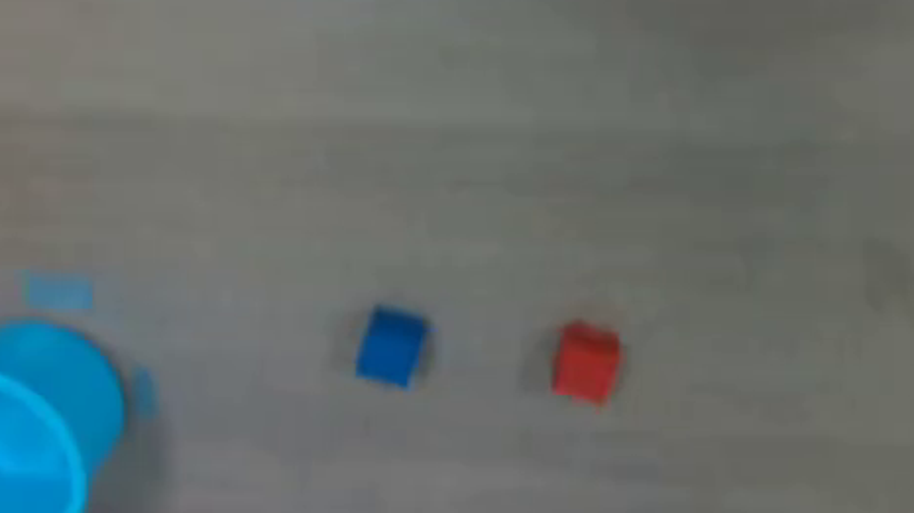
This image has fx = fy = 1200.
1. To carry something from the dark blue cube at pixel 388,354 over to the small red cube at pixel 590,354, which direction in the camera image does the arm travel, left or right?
right
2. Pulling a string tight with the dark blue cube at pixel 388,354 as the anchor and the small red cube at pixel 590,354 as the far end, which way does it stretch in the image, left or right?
right
